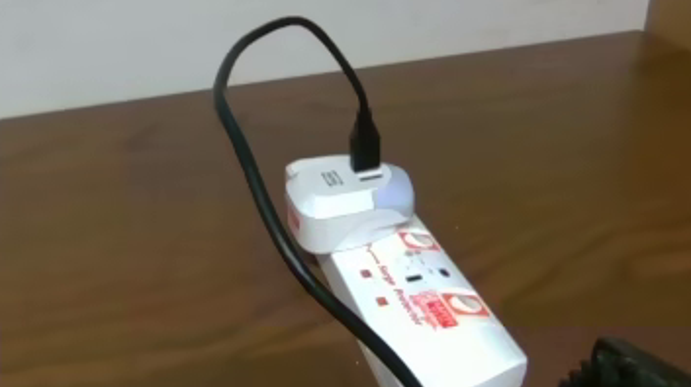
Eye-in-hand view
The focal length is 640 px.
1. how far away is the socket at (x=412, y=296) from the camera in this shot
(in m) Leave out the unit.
0.327
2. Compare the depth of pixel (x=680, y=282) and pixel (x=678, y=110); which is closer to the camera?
pixel (x=680, y=282)
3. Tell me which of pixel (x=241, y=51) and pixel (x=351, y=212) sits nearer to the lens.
pixel (x=351, y=212)
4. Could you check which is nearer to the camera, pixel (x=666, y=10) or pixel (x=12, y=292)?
pixel (x=12, y=292)
